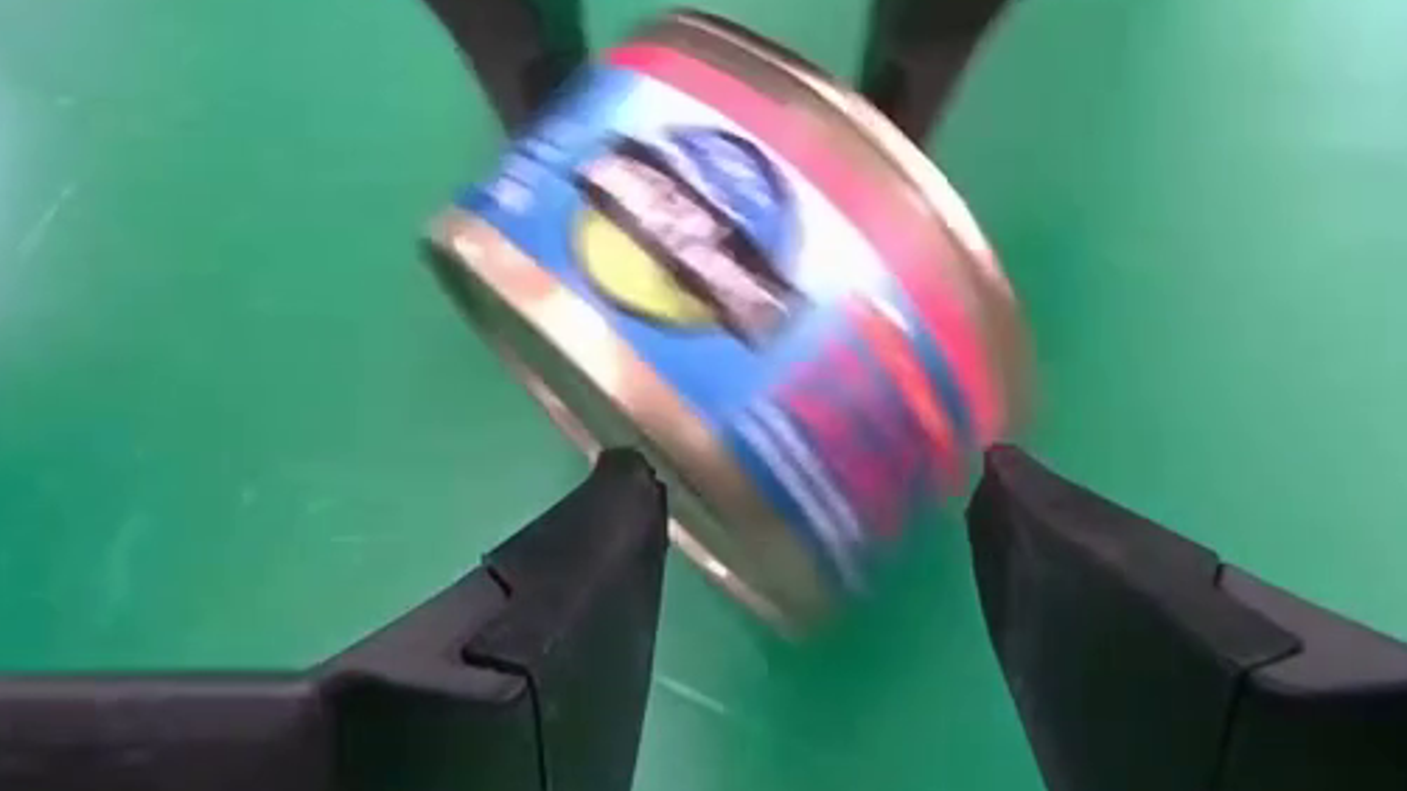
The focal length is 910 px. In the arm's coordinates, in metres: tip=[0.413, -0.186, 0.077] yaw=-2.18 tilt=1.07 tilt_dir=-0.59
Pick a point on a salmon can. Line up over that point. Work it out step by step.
Salmon can: pixel (713, 259)
Going straight down, the gripper lands at: (815, 495)
Error right in the image ≈ -0.013 m
Error up in the image ≈ 0.018 m
Image right, in the arm's axes = (cos(yaw), sin(yaw)) = (cos(-2.18), sin(-2.18)) = (-0.572, -0.820)
Image up, in the arm's axes = (-sin(yaw), cos(yaw)) = (0.820, -0.572)
Move = error right × image right + error up × image up = -0.013 × (-0.572, -0.820) + 0.018 × (0.820, -0.572) = (0.022, 0.000) m
New position = tip + move = (0.413, -0.186) + (0.022, 0.000) = (0.435, -0.186) m
Length of the move = √(0.022² + 0.000²) = 0.022 m
Lined up before moving (within 0.02 m)? 0.022 ≥ 0.02, so no
